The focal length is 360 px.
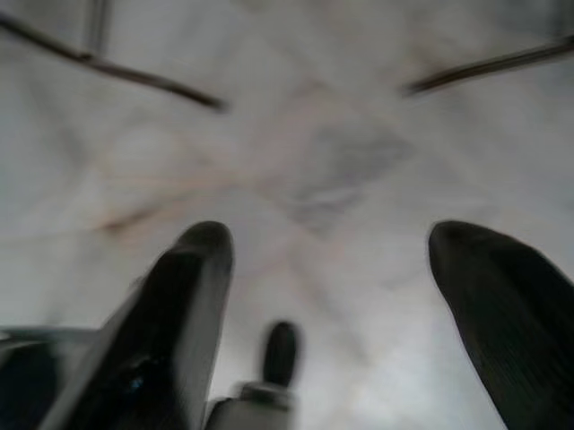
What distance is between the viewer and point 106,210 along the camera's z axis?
785mm

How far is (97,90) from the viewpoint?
2.693 feet

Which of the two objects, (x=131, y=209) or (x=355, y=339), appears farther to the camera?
(x=131, y=209)

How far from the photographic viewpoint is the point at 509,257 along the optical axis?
7.1 cm

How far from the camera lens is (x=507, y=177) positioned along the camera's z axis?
30.43 inches

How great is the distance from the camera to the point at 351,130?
30.62 inches

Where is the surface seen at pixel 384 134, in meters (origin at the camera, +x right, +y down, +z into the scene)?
(0.206, -0.165, 0.774)

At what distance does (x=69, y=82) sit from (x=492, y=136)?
0.960m

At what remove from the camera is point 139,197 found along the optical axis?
78.1 centimetres

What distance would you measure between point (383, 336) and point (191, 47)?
28.83 inches

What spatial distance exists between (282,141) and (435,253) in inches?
27.64

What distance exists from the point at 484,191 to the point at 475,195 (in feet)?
0.076

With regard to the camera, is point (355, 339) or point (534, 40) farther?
point (534, 40)

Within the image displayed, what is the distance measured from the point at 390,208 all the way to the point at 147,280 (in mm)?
711

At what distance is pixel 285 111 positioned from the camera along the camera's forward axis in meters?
0.789

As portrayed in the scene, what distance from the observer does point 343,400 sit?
2.099 feet

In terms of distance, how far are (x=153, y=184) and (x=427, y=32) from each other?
27.09 inches

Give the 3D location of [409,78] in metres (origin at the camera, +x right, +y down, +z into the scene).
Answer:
(0.265, -0.292, 0.787)

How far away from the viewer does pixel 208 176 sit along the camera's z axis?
77.5cm

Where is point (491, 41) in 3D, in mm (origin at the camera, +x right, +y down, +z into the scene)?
(448, -376, 793)
